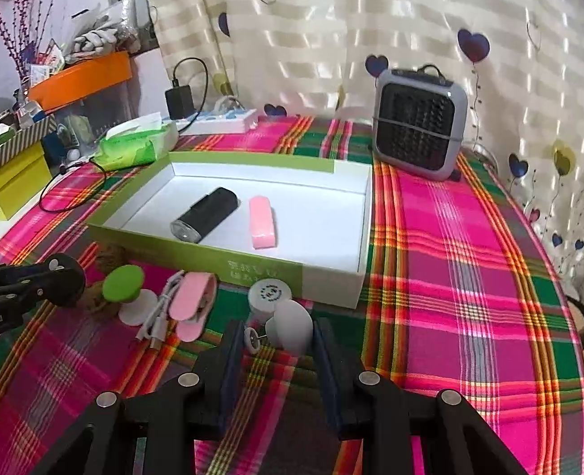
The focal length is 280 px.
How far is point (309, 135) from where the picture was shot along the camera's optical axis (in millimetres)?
442

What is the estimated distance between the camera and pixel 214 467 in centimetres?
10.1

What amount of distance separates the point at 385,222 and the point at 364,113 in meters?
0.326

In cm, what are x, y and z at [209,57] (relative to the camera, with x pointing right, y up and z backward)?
(-15.6, 36.4, -45.0)

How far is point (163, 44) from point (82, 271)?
54.3 centimetres

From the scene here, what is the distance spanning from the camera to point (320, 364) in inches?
3.64

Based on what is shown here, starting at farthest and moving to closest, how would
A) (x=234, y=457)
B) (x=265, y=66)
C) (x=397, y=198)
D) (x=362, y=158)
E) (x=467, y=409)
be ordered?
(x=265, y=66)
(x=362, y=158)
(x=397, y=198)
(x=234, y=457)
(x=467, y=409)

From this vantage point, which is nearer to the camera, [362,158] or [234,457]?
[234,457]

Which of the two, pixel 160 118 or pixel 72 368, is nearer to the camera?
pixel 72 368

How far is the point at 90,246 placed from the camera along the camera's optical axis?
235 mm

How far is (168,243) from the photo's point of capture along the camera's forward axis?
184mm

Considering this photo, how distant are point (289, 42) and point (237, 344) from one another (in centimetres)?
50.7

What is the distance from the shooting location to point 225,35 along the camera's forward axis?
1.428ft

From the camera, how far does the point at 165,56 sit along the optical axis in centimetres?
46.7

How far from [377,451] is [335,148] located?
0.387m

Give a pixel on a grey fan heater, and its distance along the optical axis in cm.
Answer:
(419, 124), 29.0 cm

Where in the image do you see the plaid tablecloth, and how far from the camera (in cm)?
(479, 270), 20.3 cm

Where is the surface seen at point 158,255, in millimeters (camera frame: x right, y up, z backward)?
(-104, -13, -198)

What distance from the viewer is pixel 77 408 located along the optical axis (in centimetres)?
11.3
